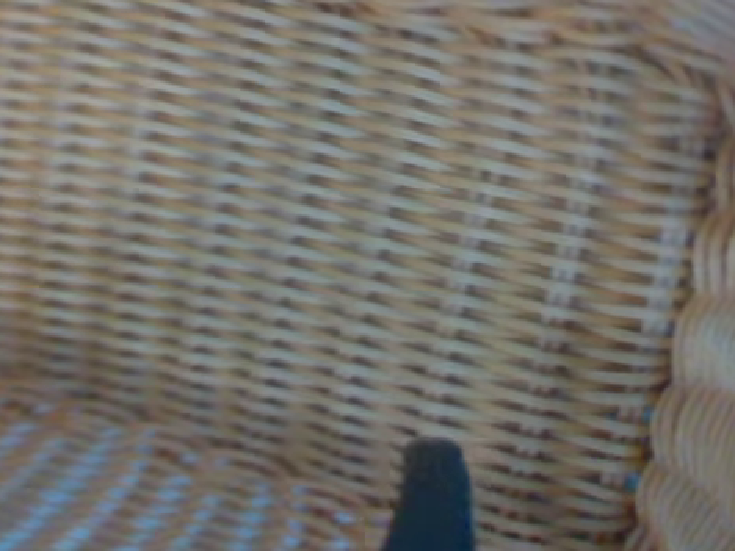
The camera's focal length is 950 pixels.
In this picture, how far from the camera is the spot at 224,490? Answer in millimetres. 254 millimetres.
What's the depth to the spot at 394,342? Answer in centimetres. Roughly 25.2 centimetres.
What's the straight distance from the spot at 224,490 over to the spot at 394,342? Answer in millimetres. My estimate is 60 millimetres.
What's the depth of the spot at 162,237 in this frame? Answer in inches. Estimated at 10.7 inches.
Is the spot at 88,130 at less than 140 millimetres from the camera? no
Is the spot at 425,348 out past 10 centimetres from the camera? yes
